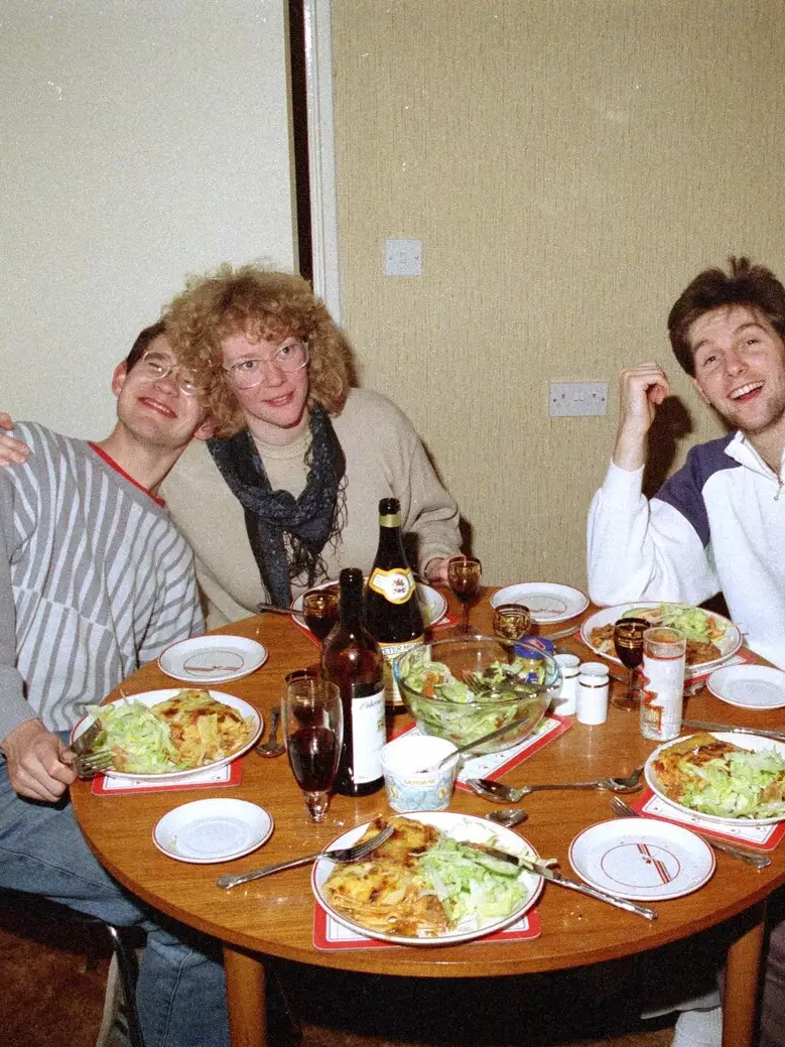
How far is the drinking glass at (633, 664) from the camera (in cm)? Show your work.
Opposite edges: (634, 617), (618, 706)
Physical size parallel to the image plane ≈ 15.5 cm
Size in pixels = sqrt((634 - 618)^2 + (706 - 617)^2) = 90 px
Focal length ≈ 1020 px
Distance = focal length * physical size / size in pixels = 1020 * 15.5 / 90 = 175.7 cm
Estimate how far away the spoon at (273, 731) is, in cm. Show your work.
Opposite edges: (280, 706), (258, 756)
Physical size parallel to the image plane ≈ 8.9 cm
Size in pixels = sqrt((280 - 258)^2 + (756 - 706)^2) = 55 px
Distance = focal length * physical size / size in pixels = 1020 * 8.9 / 55 = 165.1 cm
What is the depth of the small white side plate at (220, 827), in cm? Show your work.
Opposite edges: (153, 831), (272, 830)
Physical size parallel to the image plane ≈ 17.2 cm
Size in pixels = sqrt((272 - 153)^2 + (831 - 830)^2) = 119 px
Distance = focal length * physical size / size in pixels = 1020 * 17.2 / 119 = 147.4 cm
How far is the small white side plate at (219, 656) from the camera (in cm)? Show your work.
Opposite edges: (158, 659), (266, 658)
Physical size parallel to the image plane ≈ 21.5 cm
Size in pixels = sqrt((266 - 158)^2 + (659 - 658)^2) = 108 px
Distance = focal length * physical size / size in pixels = 1020 * 21.5 / 108 = 203.1 cm
